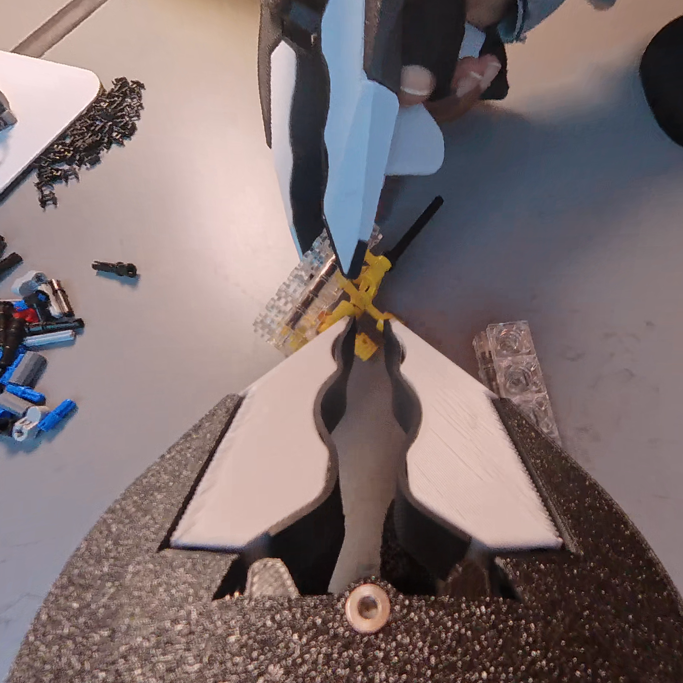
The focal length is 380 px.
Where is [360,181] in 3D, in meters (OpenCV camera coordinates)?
(0.008, -0.058, 0.143)

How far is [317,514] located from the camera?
6.8cm

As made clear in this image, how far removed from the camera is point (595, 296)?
0.175 metres

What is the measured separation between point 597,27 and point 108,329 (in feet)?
1.215

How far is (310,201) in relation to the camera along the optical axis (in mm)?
178

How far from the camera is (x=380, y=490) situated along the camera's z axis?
0.151 m

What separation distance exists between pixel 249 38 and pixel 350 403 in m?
0.300

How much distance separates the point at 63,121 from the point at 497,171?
0.284 meters

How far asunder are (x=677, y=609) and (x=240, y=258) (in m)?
0.212

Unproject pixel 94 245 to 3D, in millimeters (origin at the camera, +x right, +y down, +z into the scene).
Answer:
(-137, -53, 234)

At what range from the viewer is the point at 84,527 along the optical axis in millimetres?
162

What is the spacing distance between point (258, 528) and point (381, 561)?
0.309 ft

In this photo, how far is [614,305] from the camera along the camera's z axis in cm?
17.1

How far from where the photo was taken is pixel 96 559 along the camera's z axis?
0.207 feet

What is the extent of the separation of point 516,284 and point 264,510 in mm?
164

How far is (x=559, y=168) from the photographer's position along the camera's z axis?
8.41 inches

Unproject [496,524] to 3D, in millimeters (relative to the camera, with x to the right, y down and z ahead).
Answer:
(27, 32, 63)

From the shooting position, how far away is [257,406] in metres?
0.095
